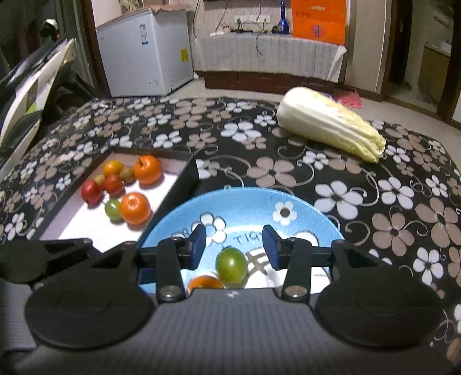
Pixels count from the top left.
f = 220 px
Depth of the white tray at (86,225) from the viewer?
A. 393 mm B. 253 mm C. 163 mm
B

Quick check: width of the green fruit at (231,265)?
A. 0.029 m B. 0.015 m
A

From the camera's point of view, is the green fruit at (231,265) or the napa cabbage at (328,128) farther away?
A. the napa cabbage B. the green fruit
A

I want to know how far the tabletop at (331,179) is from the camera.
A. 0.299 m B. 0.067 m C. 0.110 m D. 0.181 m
A

